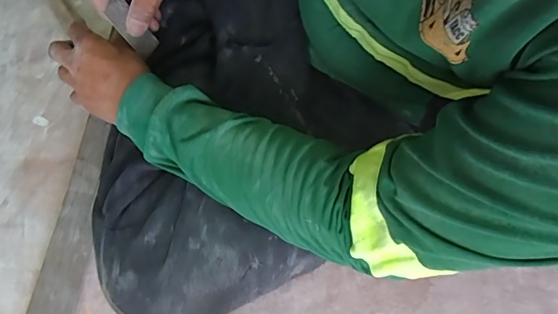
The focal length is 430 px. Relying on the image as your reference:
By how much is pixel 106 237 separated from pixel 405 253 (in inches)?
10.49

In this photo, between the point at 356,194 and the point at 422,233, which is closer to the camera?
the point at 422,233

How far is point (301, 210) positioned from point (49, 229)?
33.0cm

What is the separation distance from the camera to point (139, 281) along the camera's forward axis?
369 millimetres

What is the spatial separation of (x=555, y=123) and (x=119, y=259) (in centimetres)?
33.3

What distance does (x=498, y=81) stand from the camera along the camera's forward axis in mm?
252

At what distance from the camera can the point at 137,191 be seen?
1.364ft

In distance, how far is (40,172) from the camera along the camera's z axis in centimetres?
52.4

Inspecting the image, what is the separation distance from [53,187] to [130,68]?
0.207 m

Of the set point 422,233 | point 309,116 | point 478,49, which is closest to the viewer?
point 478,49

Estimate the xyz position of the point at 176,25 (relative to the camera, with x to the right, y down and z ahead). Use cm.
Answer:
(-12.7, -15.9, 53.4)

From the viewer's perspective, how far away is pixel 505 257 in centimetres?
27.3

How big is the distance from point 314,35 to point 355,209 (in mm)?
219

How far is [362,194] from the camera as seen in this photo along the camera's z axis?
329mm

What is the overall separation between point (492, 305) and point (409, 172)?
36.0cm

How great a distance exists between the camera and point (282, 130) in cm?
40.4

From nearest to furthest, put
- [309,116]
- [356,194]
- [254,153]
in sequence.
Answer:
[356,194] < [254,153] < [309,116]

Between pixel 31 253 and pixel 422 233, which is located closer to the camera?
pixel 422 233

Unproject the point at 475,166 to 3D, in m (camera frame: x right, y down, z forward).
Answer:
(0.097, 0.006, 0.246)

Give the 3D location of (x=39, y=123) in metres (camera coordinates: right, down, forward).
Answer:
(-0.325, -0.048, 0.549)

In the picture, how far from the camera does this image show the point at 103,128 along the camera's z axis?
1.721ft

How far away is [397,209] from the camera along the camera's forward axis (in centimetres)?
30.4

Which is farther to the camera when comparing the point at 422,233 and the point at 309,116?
the point at 309,116
